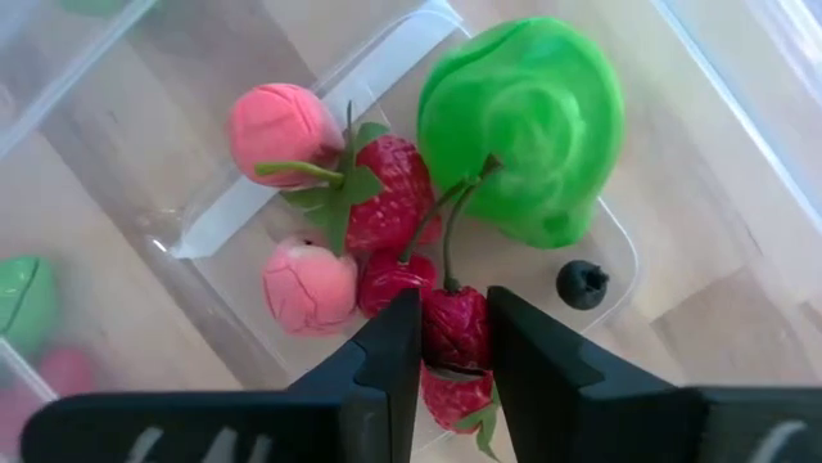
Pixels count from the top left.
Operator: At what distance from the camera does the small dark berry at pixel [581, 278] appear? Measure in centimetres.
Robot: 12.7 centimetres
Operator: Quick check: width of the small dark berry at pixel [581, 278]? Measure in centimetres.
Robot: 1.4 centimetres
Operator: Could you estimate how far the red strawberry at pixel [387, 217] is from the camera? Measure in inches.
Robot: 4.2 inches
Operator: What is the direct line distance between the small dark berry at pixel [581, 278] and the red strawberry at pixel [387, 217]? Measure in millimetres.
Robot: 63 millimetres
